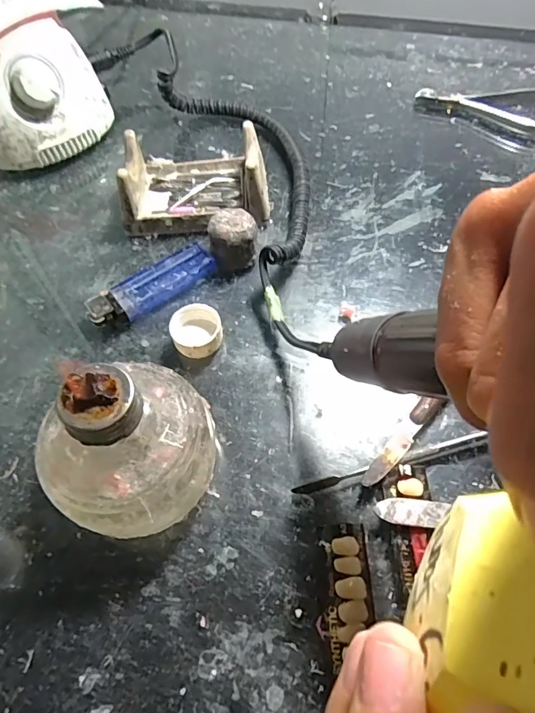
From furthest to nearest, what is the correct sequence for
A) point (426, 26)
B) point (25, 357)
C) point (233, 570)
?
1. point (426, 26)
2. point (25, 357)
3. point (233, 570)

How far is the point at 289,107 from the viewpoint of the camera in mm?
395

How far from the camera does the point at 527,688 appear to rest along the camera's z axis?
2.36 inches

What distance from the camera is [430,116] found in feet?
1.261

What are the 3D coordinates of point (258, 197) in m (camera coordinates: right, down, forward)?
(-0.006, -0.105, 0.303)

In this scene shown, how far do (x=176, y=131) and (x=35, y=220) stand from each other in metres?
0.136

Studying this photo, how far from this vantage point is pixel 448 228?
0.315 metres

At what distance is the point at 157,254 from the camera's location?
0.311m

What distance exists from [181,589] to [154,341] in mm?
136

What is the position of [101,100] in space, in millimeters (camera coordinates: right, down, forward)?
(-129, -199, 359)

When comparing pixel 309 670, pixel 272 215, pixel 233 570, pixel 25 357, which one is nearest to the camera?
pixel 309 670

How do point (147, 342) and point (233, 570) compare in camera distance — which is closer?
point (233, 570)

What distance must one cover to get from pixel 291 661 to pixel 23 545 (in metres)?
0.132

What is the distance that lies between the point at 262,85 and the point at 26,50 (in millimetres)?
191

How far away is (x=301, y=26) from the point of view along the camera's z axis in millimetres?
468

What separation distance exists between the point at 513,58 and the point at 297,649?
503mm

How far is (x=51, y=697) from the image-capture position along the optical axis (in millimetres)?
187

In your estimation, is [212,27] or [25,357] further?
[212,27]

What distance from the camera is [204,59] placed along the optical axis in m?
0.435

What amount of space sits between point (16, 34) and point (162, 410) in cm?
30.3

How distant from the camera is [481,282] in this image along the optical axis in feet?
0.326

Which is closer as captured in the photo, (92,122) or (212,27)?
(92,122)

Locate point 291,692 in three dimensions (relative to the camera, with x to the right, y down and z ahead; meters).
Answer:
(0.010, 0.134, 0.184)
